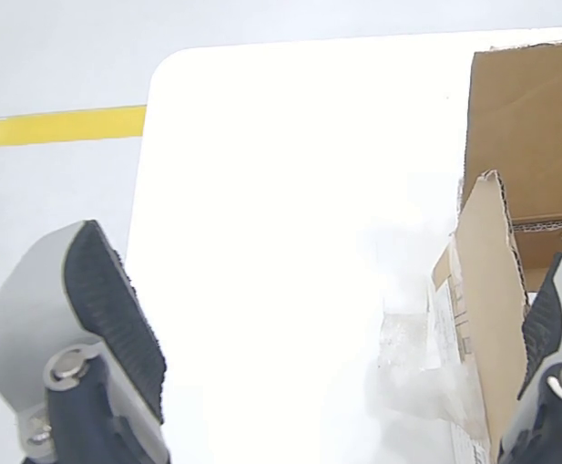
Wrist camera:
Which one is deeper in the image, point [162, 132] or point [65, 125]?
point [65, 125]

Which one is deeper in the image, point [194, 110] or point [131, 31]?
point [131, 31]

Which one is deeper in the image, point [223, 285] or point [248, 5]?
point [248, 5]

